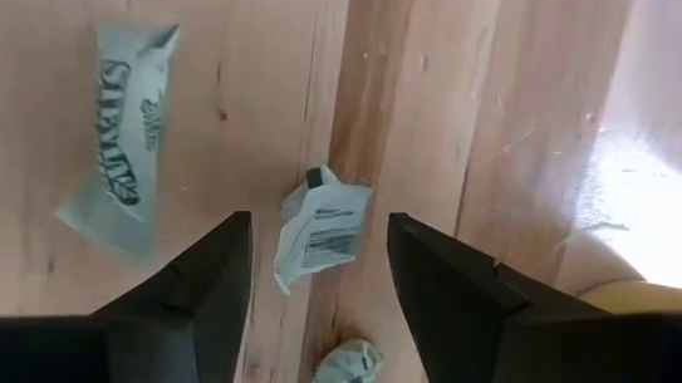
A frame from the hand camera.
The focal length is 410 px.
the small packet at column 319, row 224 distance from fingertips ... 0.3in
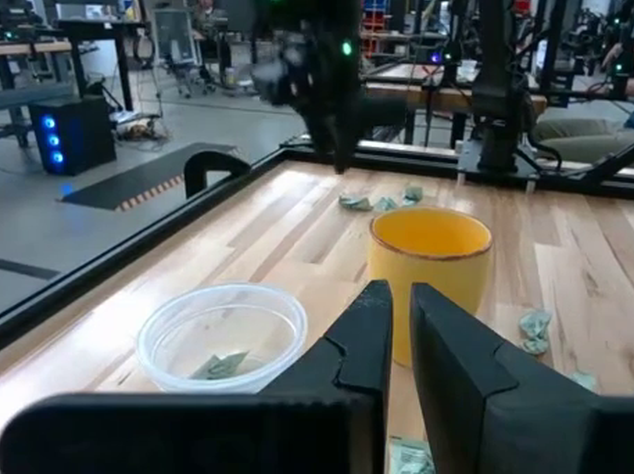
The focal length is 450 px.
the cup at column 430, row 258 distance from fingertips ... 6.8in
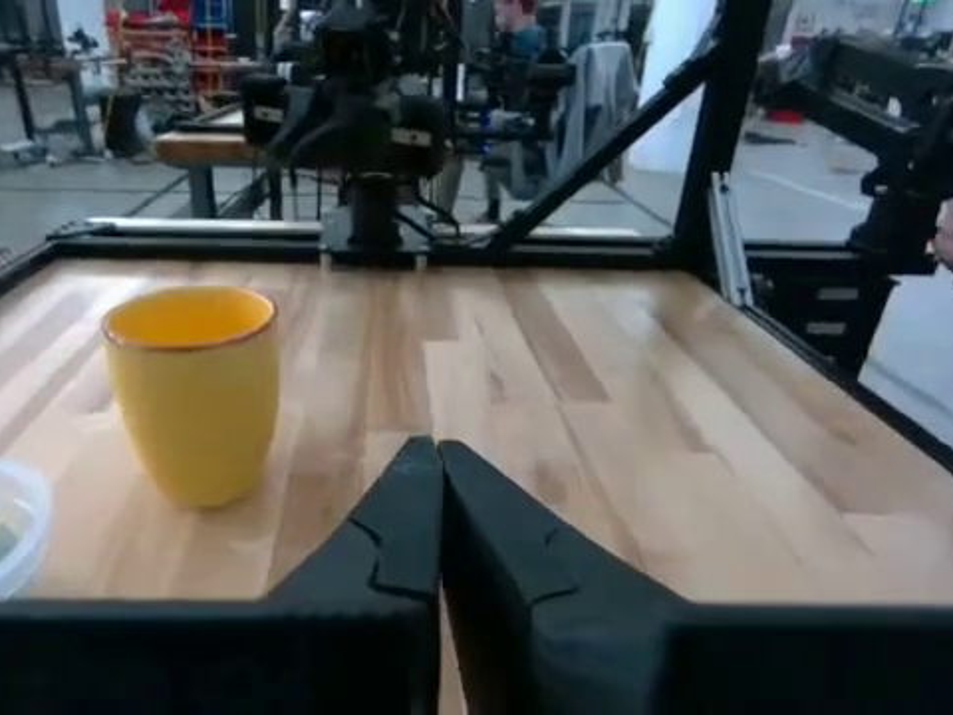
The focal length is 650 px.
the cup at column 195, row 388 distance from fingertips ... 8.5in
